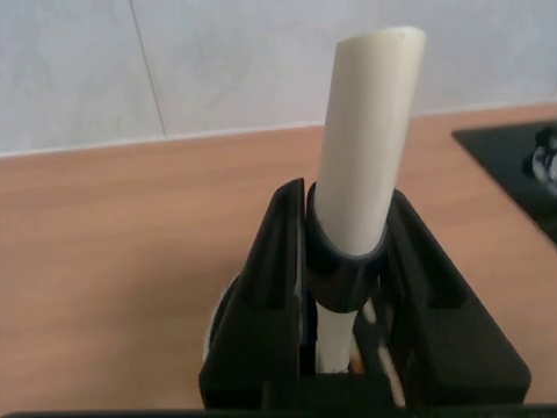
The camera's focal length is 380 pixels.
Input: Calculate the distance from the point at [143, 76] to the point at [489, 148].
[A] 607 mm
[B] 298 mm
Output: A
Input: Calculate the distance from the point at [216, 20] to the point at [228, 161].
[A] 413 mm
[B] 209 mm
[C] 106 mm
[D] 54 mm
Output: B
Input: Calculate the distance from the point at [304, 123] to the point at [258, 201].
[A] 249 mm
[B] 135 mm
Output: A
Input: Pick the nearer of the point at [304, 123] and the point at [143, 76].
[A] the point at [304, 123]
[B] the point at [143, 76]
Output: B
Input: Could you estimate how far the point at [258, 201] is from the camera?
[A] 771 mm
[B] 1558 mm
[C] 1096 mm
[D] 542 mm
Output: D
Input: How far away from the viewer does the point at [489, 148] sit?
[A] 1149 mm
[B] 669 mm
Output: B
Input: depth from camera for the point at [216, 20]
[A] 578 mm
[B] 196 mm
[C] 114 mm
[D] 336 mm
Output: A
Input: From the viewpoint of this shot, is the point at [228, 161] under 300 mm away?
[A] Yes
[B] No
Output: B
